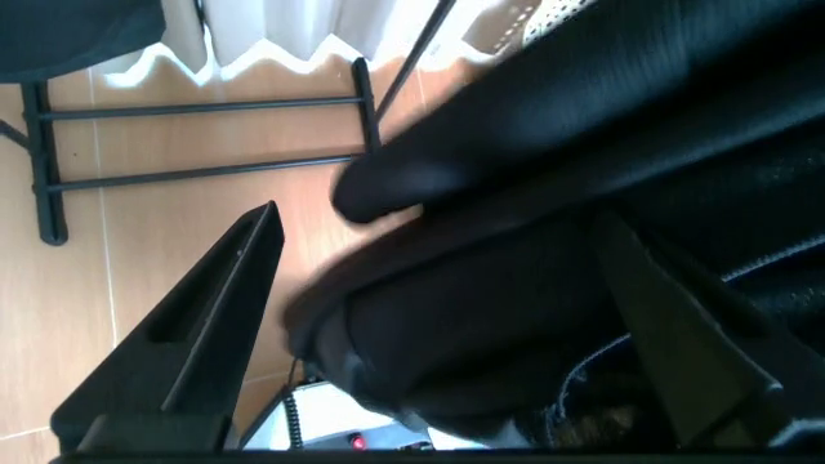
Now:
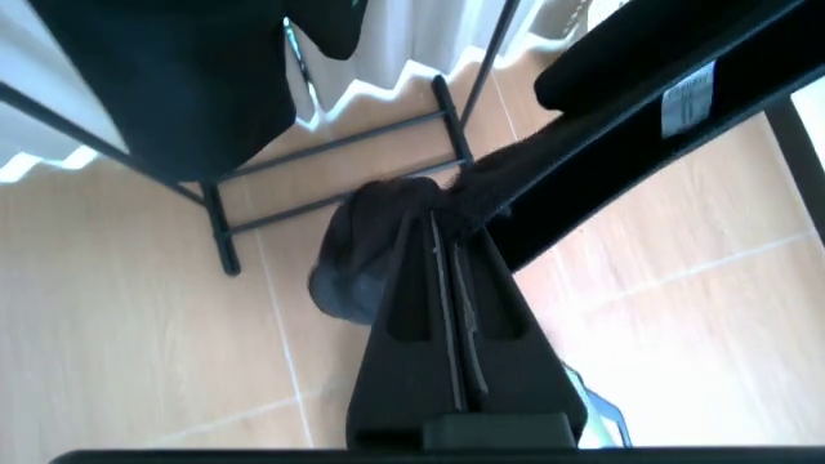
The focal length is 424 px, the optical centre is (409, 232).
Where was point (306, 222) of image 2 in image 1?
[175, 192]
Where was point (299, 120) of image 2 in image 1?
[185, 68]
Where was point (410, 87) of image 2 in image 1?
[327, 63]
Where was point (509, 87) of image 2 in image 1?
[433, 91]
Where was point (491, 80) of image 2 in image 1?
[416, 79]
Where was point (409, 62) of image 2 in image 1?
[330, 36]
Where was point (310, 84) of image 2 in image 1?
[206, 27]
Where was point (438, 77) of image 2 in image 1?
[360, 61]
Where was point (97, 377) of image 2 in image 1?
out of view
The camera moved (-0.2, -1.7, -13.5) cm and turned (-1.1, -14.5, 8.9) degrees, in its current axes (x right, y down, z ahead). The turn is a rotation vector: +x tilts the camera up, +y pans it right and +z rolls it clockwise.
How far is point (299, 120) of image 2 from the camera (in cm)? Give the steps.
Match in image 1: (185, 68)
Lens distortion: small
Corrected for the turn = (185, 68) rotated by (1.1, 14.5, -8.9) degrees = (287, 101)
Shift in y = 101 - 120 = -19 px
Pixels from centre = 101 - 232 = -131 px
Depth = (focal length * move down - pixels from centre * move ahead) / shift = (424 * (-1.7) - (-131) * (-13.5)) / (-19) = (-720.8 - 1768.5) / (-19) = -2489.3 / (-19) = 131.0 cm
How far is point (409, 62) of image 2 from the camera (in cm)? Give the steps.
Match in image 1: (330, 36)
Lens distortion: small
Corrected for the turn = (330, 36) rotated by (1.1, 14.5, -8.9) degrees = (408, 37)
Shift in y = 37 - 62 = -25 px
Pixels from centre = 37 - 232 = -195 px
Depth = (focal length * move down - pixels from centre * move ahead) / shift = (424 * (-1.7) - (-195) * (-13.5)) / (-25) = (-720.8 - 2632.5) / (-25) = -3353.3 / (-25) = 134.1 cm
